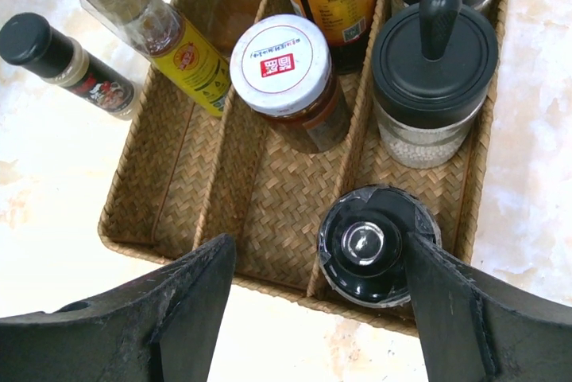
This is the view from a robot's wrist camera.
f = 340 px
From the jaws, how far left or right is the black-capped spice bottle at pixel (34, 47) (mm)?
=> left by 200
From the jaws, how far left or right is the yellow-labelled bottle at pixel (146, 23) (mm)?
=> left by 99
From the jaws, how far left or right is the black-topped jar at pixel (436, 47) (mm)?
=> right by 54
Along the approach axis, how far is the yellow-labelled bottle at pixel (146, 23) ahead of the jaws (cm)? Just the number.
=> 11.9
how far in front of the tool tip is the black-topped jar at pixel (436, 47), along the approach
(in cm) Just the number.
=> 7.1
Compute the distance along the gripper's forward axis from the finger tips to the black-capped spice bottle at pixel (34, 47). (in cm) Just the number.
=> 15.0
